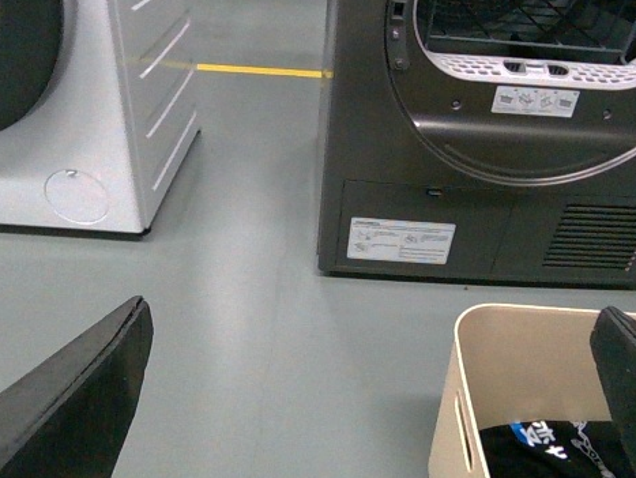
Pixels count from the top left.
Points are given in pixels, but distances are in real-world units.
The spot at pixel (394, 166) from the spot at pixel (51, 48), distance? -> Approximately 53.4 centimetres.
Next, the distance between the beige hamper near (503, 428) and the spot at pixel (459, 395). -> Around 20.5 centimetres, point to point.
Find the distance between the beige hamper near (503, 428) and the camera. -> Close to 66.2 centimetres.
